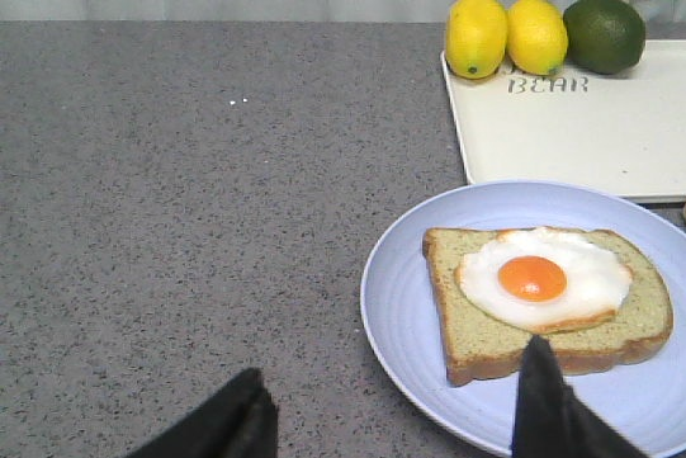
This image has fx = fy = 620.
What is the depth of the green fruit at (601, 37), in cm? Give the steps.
True span ≈ 6.9 cm
Edge pixels: (569, 37), (644, 37)
Span in pixels = 644 - 569 = 75 px
Depth = focal length · true span / span in pixels = 620 · 6.9 / 75 = 57.0 cm
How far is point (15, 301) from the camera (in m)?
0.399
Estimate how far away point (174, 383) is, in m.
0.356
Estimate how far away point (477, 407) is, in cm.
34.2
